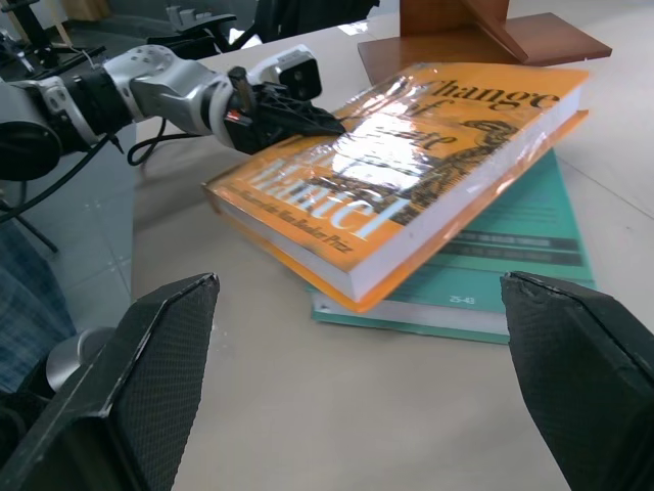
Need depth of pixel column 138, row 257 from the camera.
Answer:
about 13.0 inches
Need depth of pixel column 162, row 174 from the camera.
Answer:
about 16.5 inches
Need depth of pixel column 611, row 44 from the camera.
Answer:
about 19.1 inches
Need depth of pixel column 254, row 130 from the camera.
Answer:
about 12.6 inches
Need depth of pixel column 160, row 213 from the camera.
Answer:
about 14.5 inches
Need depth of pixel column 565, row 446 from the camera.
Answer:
about 2.8 inches
